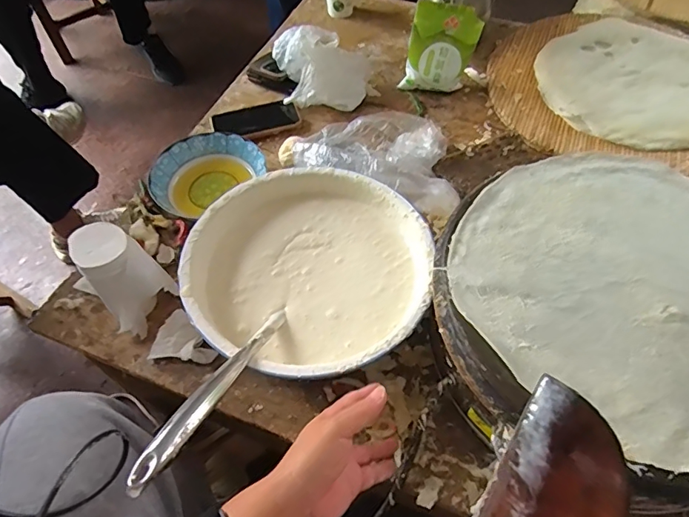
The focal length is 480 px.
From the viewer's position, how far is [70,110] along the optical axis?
1.273 m

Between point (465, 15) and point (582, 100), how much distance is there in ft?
0.806

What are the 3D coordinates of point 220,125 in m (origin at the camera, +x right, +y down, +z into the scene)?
(-0.215, -0.231, 0.839)

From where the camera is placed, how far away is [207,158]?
2.491 feet

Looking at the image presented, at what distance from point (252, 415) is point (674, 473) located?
40.7 cm

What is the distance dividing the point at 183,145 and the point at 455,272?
48.4cm

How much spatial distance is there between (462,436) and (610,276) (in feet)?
0.766

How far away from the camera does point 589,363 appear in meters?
0.429

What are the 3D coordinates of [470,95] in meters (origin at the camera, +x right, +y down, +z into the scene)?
(0.228, -0.297, 0.879)

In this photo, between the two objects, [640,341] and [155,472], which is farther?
[640,341]

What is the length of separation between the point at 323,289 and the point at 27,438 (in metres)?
0.325

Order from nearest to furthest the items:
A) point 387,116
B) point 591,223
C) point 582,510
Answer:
point 582,510
point 591,223
point 387,116

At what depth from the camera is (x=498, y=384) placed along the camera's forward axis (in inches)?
16.82

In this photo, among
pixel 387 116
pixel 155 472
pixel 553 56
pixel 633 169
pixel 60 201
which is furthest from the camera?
pixel 60 201

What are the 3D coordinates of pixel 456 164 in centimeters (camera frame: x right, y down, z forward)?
(17.4, -14.6, 74.8)

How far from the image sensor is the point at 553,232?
512 mm

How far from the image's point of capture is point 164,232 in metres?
0.700

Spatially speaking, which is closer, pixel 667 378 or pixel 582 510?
pixel 582 510

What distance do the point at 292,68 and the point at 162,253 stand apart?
400 millimetres

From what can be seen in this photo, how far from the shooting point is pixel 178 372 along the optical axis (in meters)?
0.587

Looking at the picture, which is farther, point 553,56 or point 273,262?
point 553,56

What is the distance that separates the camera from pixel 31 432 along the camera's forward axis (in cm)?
44.8

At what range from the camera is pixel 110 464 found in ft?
1.475
